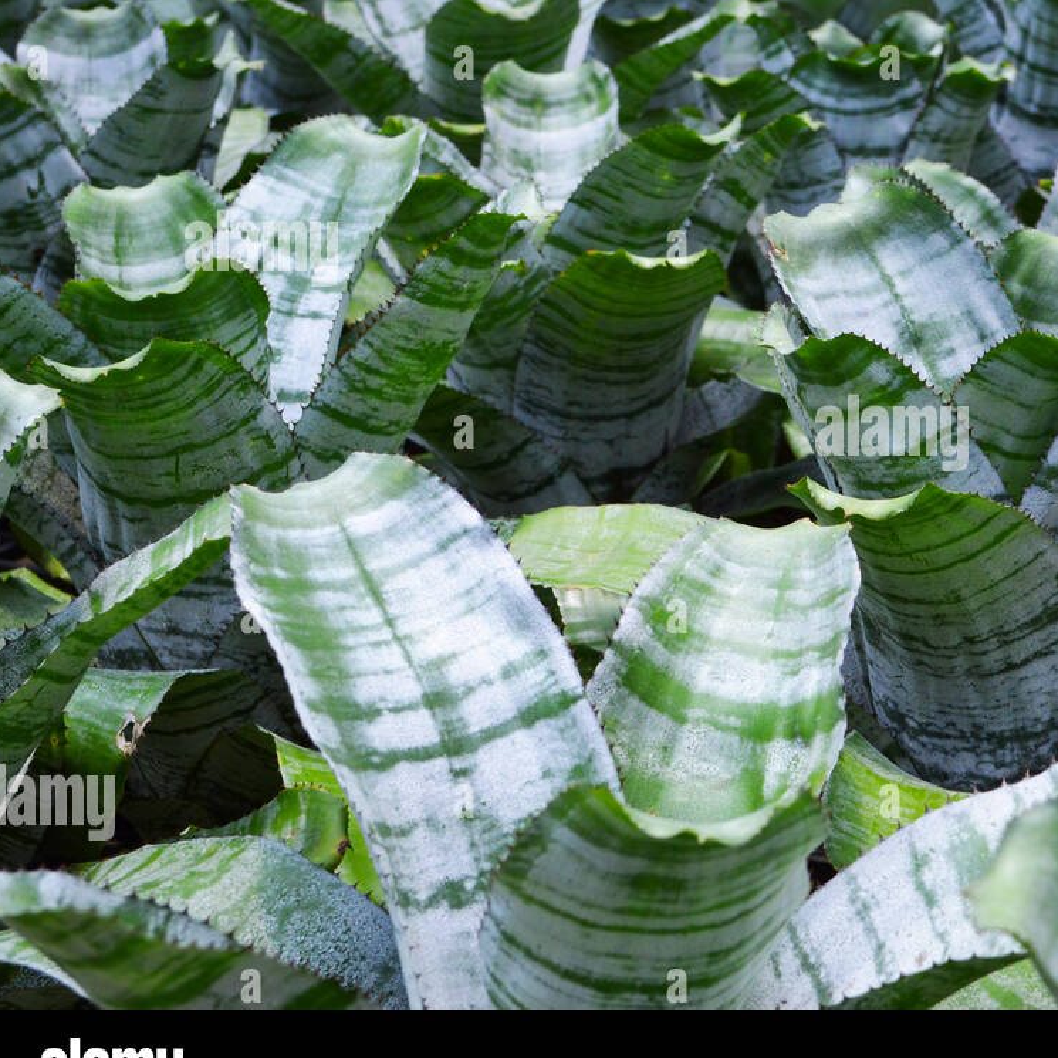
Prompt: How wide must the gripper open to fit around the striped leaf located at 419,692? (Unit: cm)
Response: 14 centimeters

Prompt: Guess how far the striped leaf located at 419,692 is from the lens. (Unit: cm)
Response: 129 centimeters

